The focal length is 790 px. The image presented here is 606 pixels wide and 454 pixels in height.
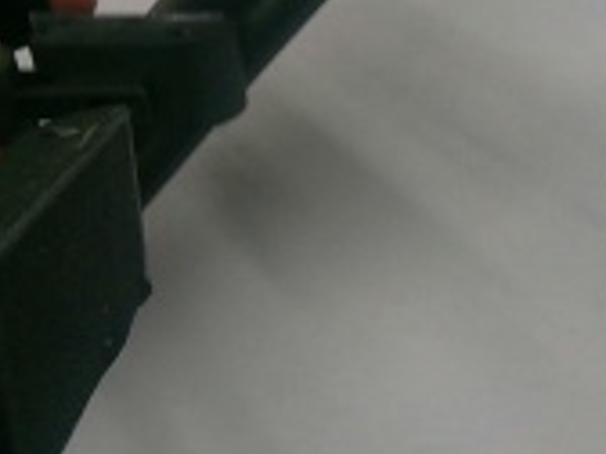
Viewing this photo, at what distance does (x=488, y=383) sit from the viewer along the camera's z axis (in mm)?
211

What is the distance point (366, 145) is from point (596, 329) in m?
0.10

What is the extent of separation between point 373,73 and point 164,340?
0.12 m

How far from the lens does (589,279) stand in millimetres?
208

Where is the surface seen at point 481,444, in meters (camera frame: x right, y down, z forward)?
(0.047, 0.057, 0.206)

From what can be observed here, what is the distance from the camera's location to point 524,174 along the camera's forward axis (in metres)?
0.23

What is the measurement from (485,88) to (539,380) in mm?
97

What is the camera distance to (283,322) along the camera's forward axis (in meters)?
0.25

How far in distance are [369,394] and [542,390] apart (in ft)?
0.16

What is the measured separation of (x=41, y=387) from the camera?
0.260 ft

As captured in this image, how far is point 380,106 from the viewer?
269 millimetres

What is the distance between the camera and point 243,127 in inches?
11.70

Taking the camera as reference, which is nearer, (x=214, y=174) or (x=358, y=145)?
(x=358, y=145)

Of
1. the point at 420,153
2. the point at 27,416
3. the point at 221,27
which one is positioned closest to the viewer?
the point at 27,416

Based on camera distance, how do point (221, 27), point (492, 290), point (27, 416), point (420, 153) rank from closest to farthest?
point (27, 416), point (221, 27), point (492, 290), point (420, 153)

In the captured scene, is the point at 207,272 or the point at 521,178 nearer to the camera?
the point at 521,178

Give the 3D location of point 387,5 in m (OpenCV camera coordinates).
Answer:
(0.032, -0.083, 0.287)

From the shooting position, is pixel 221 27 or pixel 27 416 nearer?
pixel 27 416

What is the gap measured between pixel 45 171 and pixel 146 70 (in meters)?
0.07

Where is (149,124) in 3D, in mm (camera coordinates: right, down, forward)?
(-30, -21, 158)

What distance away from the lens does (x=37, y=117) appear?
15.4cm

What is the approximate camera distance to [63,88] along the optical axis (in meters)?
0.15

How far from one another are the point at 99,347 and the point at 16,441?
18 mm
